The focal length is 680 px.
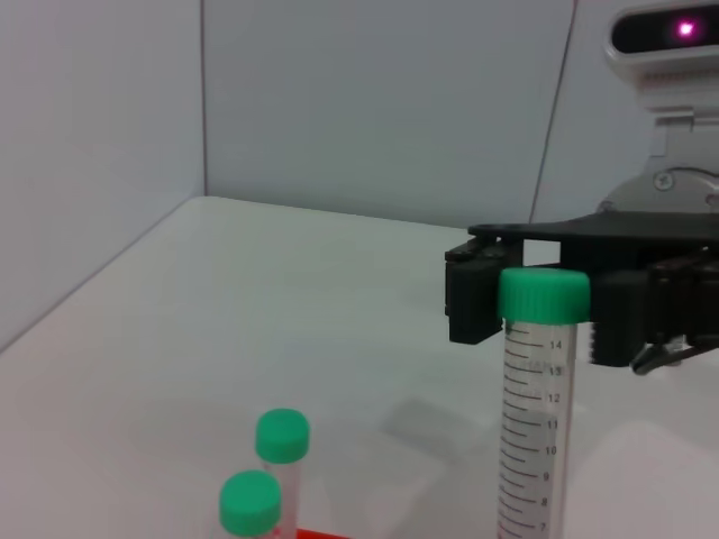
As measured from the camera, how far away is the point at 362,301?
0.593m

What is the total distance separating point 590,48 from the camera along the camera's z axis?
2.198 feet

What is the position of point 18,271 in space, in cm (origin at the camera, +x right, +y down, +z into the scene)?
(-23.3, -0.1, 48.3)

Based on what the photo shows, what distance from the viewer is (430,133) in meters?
0.726

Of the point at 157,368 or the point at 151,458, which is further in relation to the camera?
the point at 157,368

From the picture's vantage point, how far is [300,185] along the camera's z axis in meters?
0.772

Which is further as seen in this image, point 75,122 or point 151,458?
point 75,122

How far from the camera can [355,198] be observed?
0.770m

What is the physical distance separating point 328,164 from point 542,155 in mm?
228

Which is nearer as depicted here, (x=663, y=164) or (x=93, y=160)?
(x=663, y=164)

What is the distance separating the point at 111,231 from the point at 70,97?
0.440 ft

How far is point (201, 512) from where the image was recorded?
369 mm

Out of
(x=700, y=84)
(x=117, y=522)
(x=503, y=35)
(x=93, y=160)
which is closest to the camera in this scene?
(x=700, y=84)

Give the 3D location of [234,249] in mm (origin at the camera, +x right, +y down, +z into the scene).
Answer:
(-114, -22, 662)

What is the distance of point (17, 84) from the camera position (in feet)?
1.459

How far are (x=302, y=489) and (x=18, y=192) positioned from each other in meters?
0.276

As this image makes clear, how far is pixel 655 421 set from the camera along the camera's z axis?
0.480 meters

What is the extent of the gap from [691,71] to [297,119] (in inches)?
19.63

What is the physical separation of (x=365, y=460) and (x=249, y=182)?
1.447 feet

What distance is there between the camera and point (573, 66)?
26.74 inches

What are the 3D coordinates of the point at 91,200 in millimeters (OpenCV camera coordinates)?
(-211, -59, 559)

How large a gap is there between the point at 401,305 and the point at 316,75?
27.7cm

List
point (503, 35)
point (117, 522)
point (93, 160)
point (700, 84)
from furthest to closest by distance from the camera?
point (503, 35) > point (93, 160) > point (117, 522) > point (700, 84)
